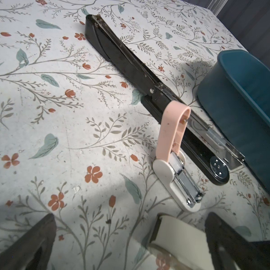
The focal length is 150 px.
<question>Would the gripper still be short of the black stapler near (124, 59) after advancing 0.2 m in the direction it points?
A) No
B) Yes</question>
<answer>A)</answer>
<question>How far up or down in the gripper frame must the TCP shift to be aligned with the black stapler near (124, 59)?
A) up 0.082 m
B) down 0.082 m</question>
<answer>A)</answer>
